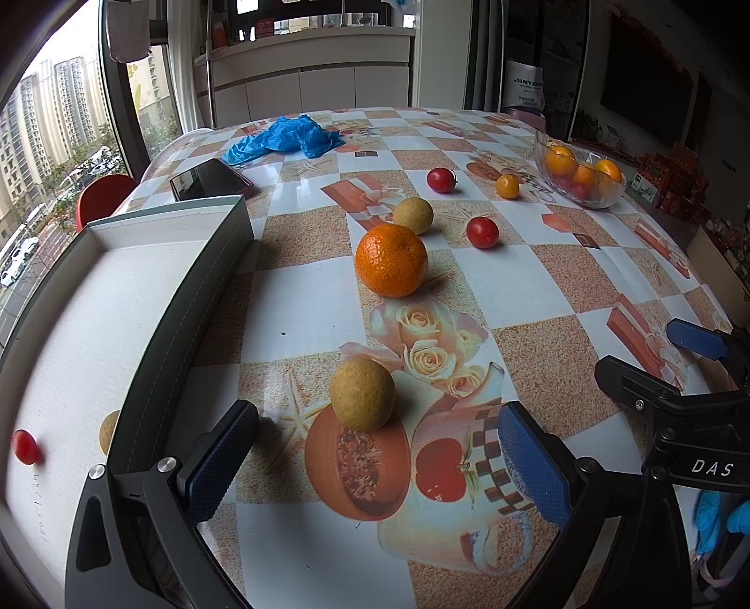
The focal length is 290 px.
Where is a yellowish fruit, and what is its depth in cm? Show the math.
Pixel: (363, 389)
Opposite edges: (362, 356), (362, 432)
Size in pixels = 432 - 356 = 76 px
Physical size ≈ 2.8 cm
Depth = focal length × physical size / size in pixels = 290 × 2.8 / 76 = 10.7 cm
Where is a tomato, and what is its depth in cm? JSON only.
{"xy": [483, 233], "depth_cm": 17.1}
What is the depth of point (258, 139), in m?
0.31
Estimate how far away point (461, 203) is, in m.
0.22
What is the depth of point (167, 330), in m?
0.10
